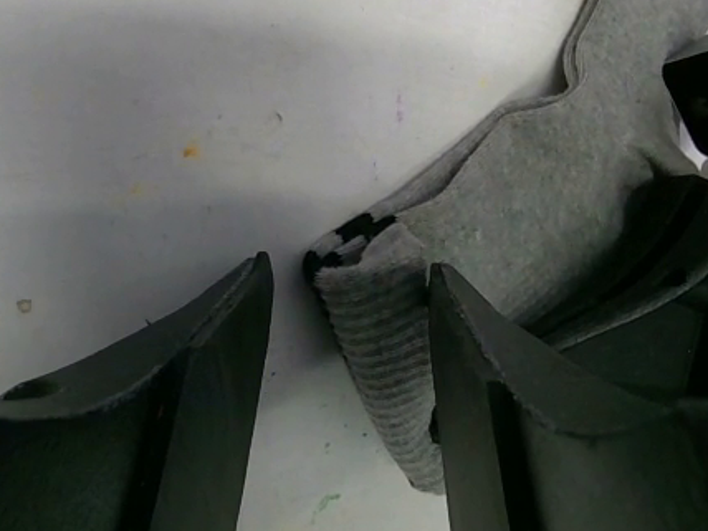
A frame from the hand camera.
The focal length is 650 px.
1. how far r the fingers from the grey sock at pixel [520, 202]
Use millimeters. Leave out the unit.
71
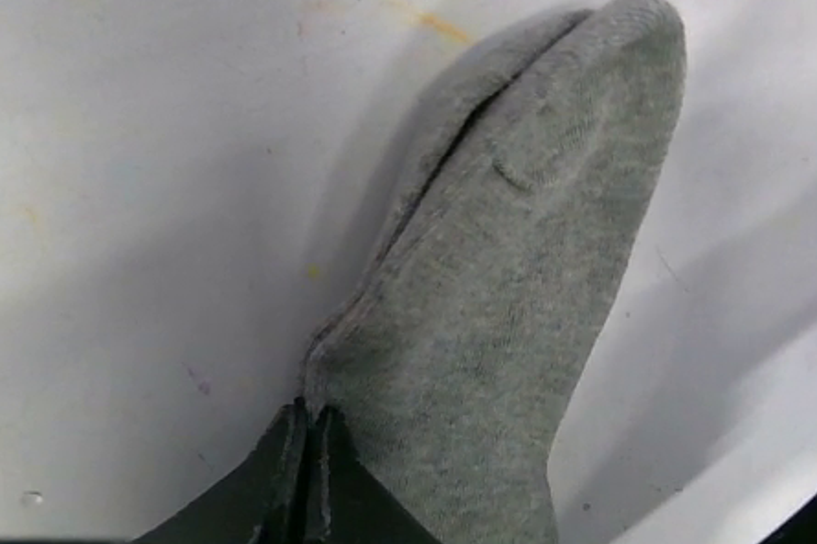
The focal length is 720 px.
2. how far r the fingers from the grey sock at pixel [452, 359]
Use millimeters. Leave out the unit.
35
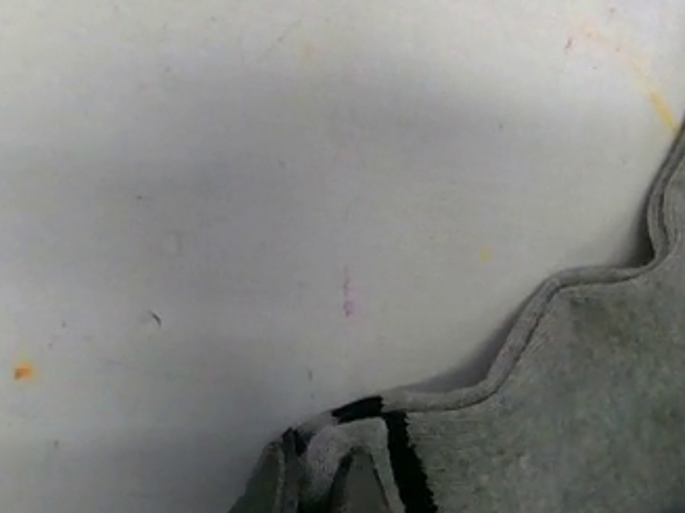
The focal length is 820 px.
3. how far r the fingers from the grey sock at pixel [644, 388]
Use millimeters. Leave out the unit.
83
